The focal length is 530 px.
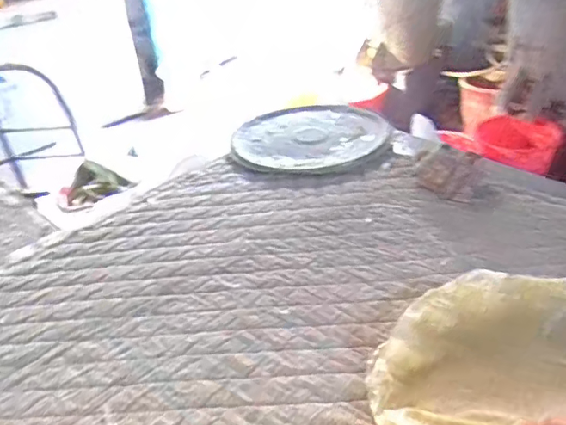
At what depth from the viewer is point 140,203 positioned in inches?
40.01

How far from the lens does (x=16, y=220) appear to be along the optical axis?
3.662 feet

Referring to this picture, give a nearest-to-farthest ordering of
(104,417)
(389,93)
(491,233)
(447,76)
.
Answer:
(104,417) → (491,233) → (389,93) → (447,76)

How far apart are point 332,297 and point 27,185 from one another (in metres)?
1.800

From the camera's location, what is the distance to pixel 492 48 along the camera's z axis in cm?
251.7

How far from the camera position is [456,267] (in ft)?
2.694

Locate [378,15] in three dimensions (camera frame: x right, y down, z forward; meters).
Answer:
(0.344, -0.709, 1.897)

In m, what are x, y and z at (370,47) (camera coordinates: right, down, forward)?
(0.367, -0.692, 2.221)

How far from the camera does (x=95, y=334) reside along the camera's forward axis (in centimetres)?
76.6

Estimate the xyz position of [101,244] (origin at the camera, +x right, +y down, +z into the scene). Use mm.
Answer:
(-319, 57, 932)

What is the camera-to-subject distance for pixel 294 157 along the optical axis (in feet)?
3.600

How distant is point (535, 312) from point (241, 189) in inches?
22.07

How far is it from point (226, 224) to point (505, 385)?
52.0 cm

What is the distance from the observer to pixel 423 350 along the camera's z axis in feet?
2.173

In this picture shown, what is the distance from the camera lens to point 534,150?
83.22 inches

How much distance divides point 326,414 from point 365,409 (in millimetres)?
46

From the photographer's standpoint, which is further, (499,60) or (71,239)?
(499,60)

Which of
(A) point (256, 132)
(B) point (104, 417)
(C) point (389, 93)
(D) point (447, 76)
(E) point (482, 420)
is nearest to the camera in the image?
(E) point (482, 420)

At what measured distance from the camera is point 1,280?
34.61 inches

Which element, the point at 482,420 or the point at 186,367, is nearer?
the point at 482,420

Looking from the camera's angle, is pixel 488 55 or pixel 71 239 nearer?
pixel 71 239

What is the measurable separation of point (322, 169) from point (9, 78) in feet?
6.833

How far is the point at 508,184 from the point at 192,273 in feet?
1.956
